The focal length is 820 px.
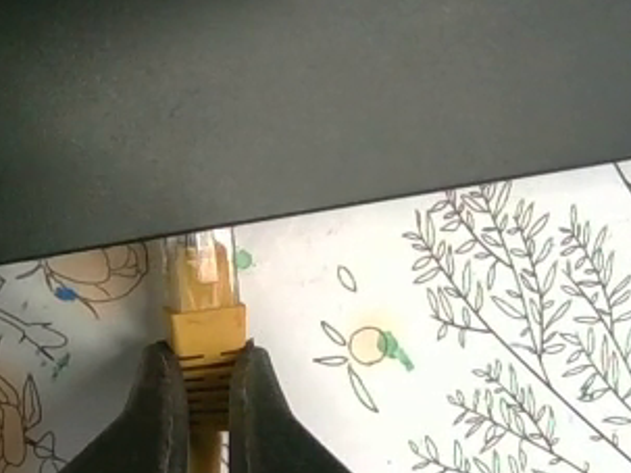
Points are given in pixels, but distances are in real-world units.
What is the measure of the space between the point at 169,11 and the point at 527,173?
2.71 inches

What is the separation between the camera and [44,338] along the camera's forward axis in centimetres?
14.3

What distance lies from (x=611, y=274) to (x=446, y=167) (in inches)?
2.60

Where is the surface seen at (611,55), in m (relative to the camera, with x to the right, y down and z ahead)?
(0.052, -0.032, 0.153)

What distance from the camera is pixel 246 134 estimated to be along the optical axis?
129 mm

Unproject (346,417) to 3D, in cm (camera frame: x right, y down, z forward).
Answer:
(0.6, 3.7, 16.7)

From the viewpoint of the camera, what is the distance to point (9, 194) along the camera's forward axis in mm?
117

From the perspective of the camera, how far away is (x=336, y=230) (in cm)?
16.3

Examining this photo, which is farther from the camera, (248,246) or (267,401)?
(248,246)

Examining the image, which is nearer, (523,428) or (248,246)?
(248,246)

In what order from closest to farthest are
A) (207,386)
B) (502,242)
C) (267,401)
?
(267,401) → (207,386) → (502,242)

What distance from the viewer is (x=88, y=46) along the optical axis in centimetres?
11.9

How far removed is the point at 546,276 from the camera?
0.18 m

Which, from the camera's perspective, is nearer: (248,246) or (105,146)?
(105,146)

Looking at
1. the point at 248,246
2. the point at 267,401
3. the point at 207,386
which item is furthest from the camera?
the point at 248,246

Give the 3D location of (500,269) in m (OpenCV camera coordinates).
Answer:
(0.039, 0.007, 0.178)

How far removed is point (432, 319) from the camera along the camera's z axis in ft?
0.57

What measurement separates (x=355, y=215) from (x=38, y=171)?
0.222ft

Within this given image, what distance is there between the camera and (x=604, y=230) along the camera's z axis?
0.19 meters

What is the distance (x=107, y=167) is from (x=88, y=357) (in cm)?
4.2

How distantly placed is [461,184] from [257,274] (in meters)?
0.04

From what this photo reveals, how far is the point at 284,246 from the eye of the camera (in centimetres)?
15.9
